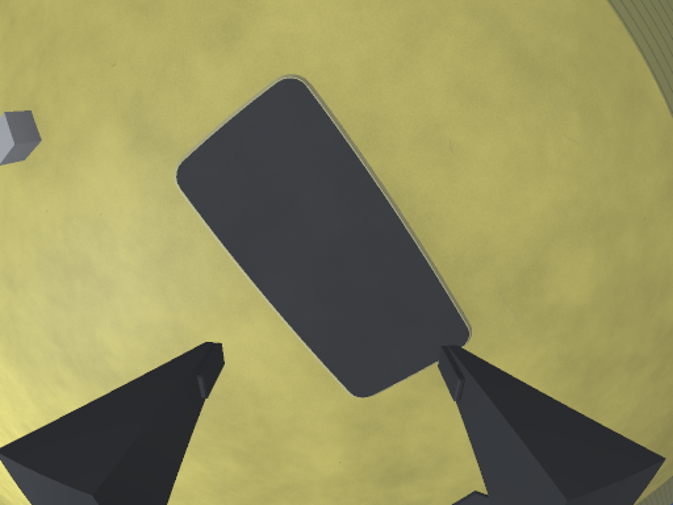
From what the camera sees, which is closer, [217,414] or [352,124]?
[352,124]

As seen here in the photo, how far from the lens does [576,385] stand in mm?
184

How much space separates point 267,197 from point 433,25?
10.3 centimetres

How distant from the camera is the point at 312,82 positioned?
134mm

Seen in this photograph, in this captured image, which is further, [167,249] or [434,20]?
[167,249]

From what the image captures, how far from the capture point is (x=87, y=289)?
0.565ft

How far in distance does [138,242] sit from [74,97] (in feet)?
0.29

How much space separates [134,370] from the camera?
190mm

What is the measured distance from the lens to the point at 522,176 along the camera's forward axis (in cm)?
14.3

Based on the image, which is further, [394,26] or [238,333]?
[238,333]

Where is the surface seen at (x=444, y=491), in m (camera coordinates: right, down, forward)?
(0.085, 0.187, 0.221)

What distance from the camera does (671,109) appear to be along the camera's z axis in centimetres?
71.0

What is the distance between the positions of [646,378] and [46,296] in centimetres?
43.8

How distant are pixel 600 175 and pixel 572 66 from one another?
0.06m

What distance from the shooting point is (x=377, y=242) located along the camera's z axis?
0.485ft

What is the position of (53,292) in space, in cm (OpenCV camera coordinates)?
(-18.4, 2.6, 17.5)

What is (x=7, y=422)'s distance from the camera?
9.56 inches

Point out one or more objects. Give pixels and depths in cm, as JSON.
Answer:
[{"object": "phone", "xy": [321, 238], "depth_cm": 14.8}, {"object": "cube", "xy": [17, 136], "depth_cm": 12.5}]
